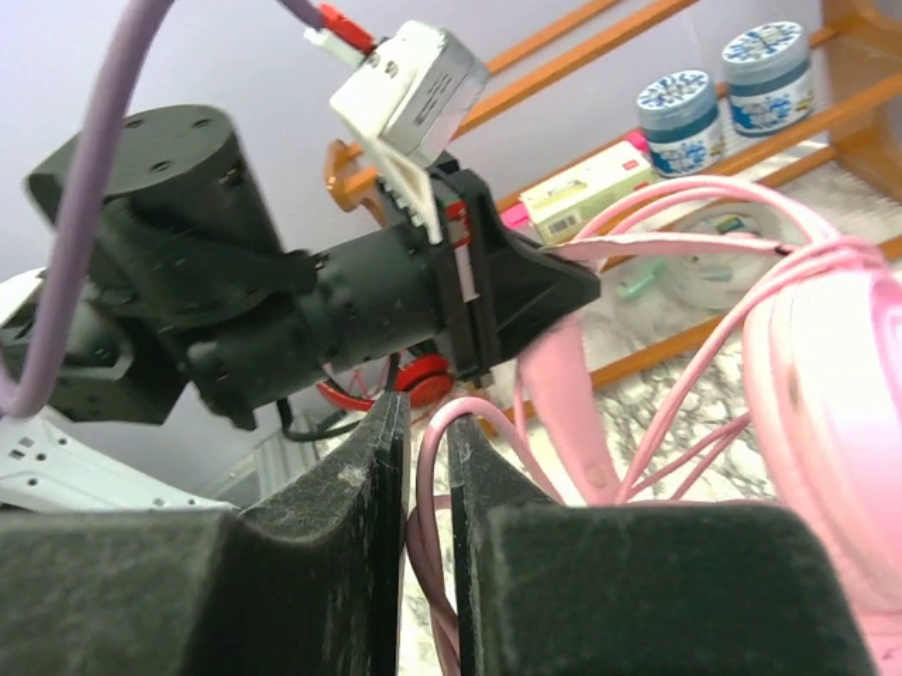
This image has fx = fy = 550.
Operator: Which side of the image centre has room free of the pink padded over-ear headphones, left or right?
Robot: left
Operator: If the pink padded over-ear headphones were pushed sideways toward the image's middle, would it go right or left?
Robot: left
